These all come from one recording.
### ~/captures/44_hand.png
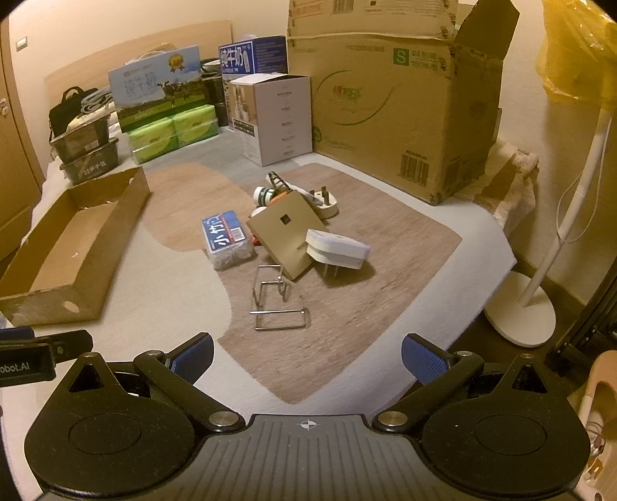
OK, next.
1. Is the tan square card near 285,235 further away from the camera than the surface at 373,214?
no
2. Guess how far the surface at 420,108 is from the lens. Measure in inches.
~14.5 inches
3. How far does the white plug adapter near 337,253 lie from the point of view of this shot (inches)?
~12.0 inches
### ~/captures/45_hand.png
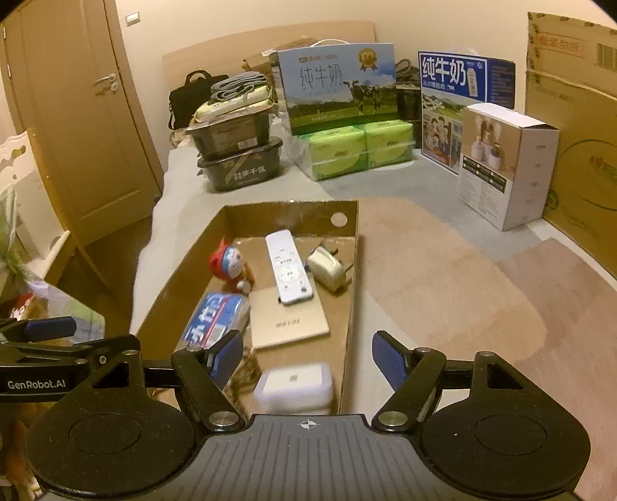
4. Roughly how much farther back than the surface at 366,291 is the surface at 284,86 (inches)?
~6.6 inches
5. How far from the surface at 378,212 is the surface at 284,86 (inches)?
~13.1 inches
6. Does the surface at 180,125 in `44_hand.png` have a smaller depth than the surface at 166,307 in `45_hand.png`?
no
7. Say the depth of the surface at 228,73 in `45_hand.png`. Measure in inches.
~51.4 inches
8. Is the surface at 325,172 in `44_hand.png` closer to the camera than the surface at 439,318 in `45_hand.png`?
no
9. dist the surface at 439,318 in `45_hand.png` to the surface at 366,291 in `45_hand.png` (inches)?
~3.8 inches
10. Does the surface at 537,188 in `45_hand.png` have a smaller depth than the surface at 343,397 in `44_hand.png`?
no
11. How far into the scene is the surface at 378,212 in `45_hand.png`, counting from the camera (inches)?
~19.2 inches
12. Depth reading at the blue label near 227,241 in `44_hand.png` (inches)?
~14.0 inches
